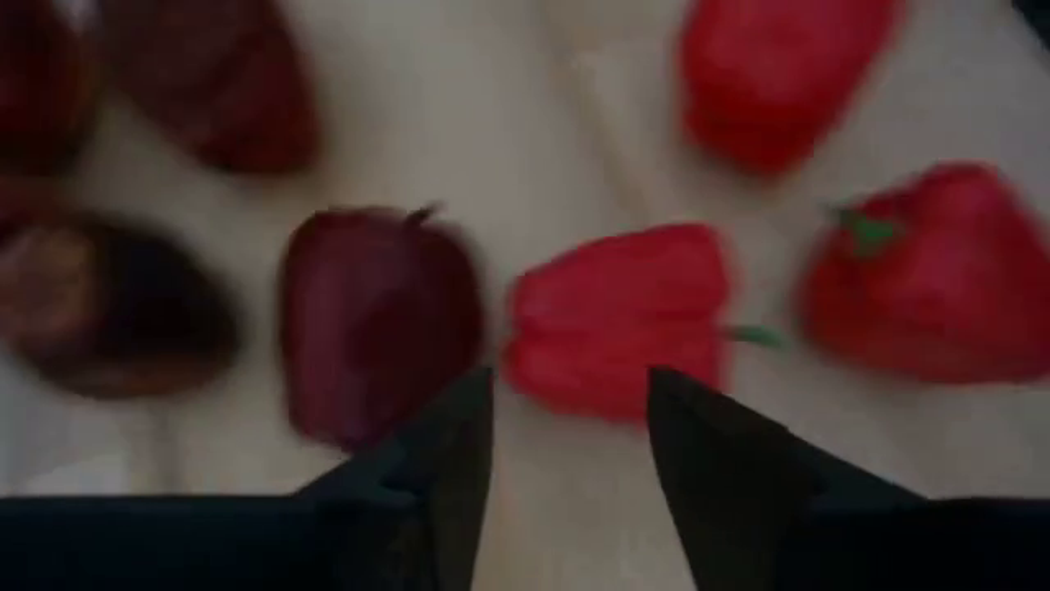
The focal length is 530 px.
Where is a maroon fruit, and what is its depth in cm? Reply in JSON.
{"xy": [381, 302], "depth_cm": 15.8}
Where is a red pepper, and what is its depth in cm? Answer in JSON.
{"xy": [924, 304], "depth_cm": 16.6}
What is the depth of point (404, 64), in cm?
25.6
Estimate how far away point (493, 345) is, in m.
0.21
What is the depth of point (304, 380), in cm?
15.8
